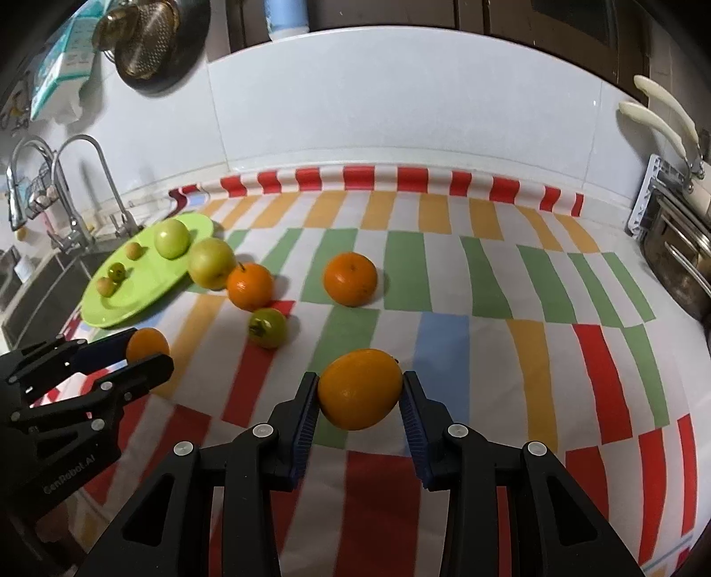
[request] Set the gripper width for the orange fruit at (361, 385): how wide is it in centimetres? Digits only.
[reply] 3.5
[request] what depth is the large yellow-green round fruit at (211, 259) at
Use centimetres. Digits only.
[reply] 21.5
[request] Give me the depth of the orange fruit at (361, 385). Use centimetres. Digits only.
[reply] 10.0
